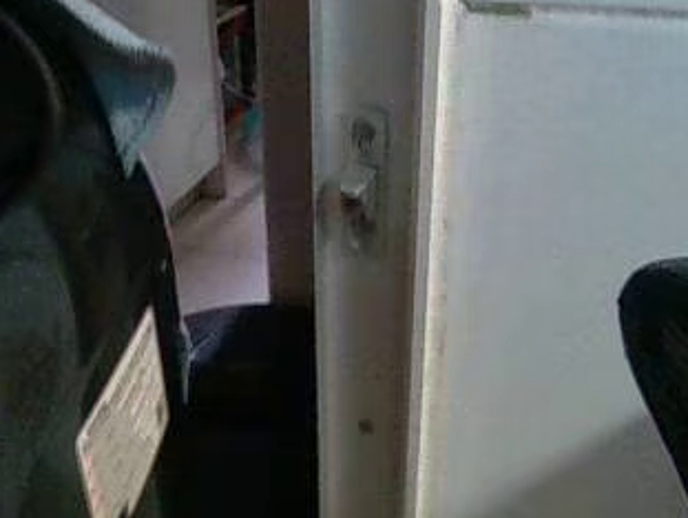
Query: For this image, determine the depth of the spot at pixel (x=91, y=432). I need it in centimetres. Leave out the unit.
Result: 25.2
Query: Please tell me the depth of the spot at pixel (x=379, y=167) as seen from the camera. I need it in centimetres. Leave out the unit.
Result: 33.6
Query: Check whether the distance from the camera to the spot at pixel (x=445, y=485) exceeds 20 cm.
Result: Yes.
